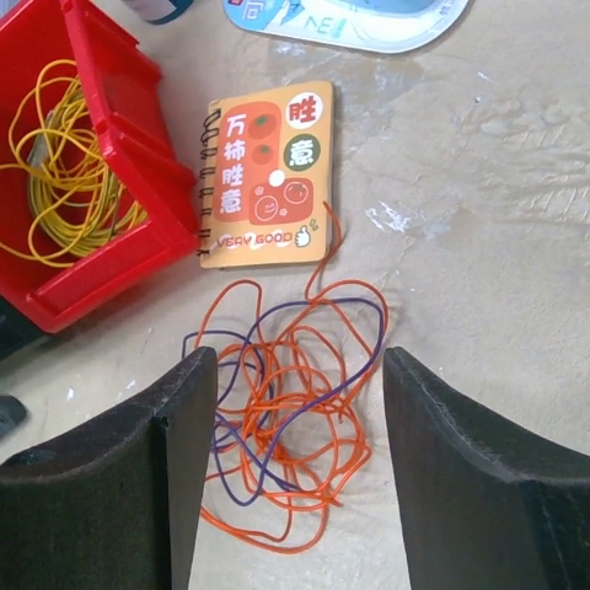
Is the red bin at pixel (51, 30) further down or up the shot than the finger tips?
In the shot, the red bin at pixel (51, 30) appears further up.
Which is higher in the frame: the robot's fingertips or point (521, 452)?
In the frame, the robot's fingertips appear higher than point (521, 452).
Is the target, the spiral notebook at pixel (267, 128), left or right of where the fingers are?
Easy: left.
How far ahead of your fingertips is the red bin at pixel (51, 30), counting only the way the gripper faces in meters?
About 0.257 meters.
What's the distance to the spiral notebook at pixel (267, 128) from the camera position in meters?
Maybe 0.306 meters.
